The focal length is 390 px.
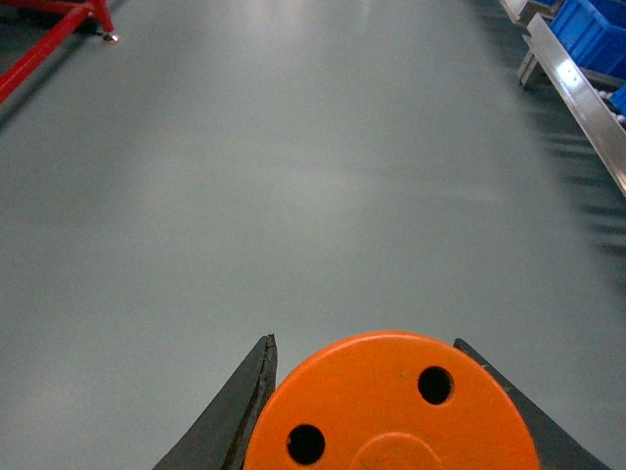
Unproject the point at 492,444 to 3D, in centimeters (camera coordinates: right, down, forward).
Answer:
(2.9, 3.4, 6.5)

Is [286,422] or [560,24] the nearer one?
[286,422]

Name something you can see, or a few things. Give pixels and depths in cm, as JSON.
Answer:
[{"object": "orange cap", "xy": [391, 422], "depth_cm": 6.2}]

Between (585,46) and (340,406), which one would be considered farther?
(585,46)

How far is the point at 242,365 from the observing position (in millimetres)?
84

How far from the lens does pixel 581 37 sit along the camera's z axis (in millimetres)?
1480

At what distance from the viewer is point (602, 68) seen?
148.5 cm

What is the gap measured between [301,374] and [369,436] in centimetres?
1.4

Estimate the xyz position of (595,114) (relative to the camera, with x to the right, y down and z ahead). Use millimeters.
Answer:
(967, -456, 1356)

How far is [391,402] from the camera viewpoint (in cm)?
6.3

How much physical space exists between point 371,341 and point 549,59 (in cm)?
199.6

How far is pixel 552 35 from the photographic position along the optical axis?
1623 mm

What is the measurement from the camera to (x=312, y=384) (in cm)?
6.4

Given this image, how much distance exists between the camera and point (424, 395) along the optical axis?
0.214ft

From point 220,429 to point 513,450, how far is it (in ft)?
0.155

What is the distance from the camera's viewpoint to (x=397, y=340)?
65 millimetres
